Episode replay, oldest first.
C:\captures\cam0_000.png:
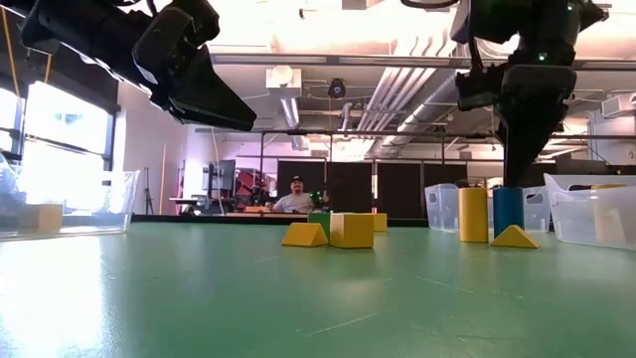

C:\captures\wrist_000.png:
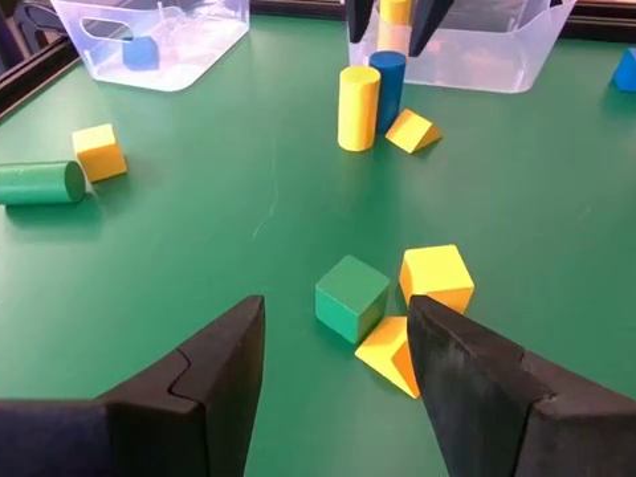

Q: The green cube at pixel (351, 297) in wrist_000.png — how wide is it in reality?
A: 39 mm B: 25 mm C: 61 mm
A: A
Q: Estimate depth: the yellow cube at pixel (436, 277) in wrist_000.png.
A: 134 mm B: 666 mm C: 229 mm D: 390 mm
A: C
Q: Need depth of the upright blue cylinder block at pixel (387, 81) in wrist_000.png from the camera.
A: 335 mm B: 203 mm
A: A
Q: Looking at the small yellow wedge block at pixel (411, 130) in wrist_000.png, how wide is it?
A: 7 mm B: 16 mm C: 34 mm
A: C
